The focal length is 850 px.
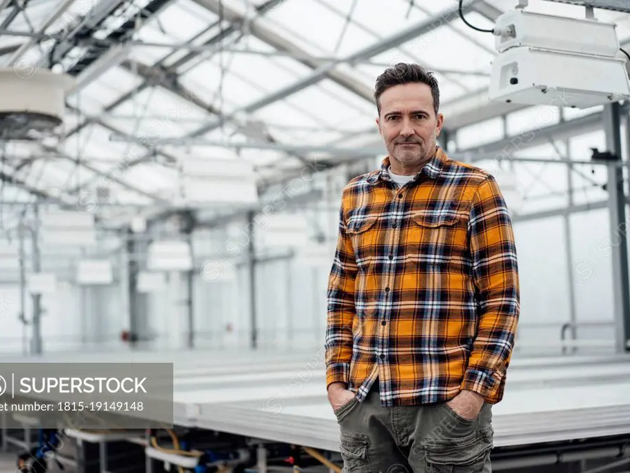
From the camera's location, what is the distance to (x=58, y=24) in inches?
386

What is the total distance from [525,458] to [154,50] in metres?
10.2

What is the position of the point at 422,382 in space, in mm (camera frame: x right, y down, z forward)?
(223, 303, 1769)

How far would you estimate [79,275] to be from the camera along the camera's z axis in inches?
520

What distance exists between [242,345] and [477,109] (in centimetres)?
855

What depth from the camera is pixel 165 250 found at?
11548 millimetres

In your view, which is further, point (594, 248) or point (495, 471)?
point (594, 248)

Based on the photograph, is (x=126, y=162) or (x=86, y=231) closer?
(x=86, y=231)

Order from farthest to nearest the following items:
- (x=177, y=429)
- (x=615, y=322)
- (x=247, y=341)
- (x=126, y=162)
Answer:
(x=247, y=341)
(x=126, y=162)
(x=615, y=322)
(x=177, y=429)

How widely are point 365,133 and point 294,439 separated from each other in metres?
10.0

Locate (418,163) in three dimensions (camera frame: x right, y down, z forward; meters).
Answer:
(0.23, -0.16, 1.90)

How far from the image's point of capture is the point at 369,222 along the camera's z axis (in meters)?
1.94

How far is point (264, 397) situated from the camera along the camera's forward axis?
399 cm

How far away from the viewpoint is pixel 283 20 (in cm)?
1079

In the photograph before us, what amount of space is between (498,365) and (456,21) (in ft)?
27.0

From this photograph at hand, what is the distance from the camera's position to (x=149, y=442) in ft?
15.0

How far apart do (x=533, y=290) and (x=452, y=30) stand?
3632 millimetres

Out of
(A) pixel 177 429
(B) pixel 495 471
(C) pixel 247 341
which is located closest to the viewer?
(B) pixel 495 471

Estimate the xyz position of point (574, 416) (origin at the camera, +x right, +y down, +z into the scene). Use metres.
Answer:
(0.94, 0.65, 3.07)

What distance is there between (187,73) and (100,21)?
347 cm

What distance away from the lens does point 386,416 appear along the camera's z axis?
1.81 metres

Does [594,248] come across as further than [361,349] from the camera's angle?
Yes

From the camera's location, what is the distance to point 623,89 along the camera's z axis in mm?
3728
